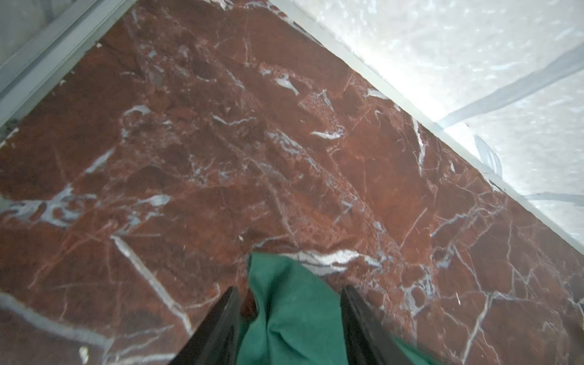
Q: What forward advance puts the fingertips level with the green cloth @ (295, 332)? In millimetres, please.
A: 26 millimetres from the fingertips.
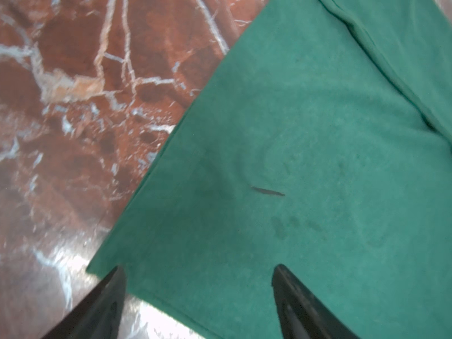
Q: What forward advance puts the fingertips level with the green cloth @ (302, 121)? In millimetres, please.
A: 98 millimetres from the fingertips.
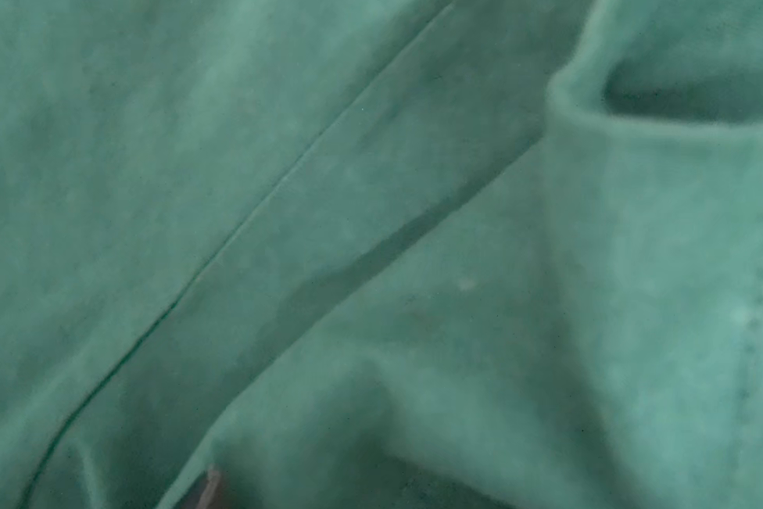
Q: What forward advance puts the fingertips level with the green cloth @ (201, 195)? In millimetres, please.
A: 36 millimetres from the fingertips.
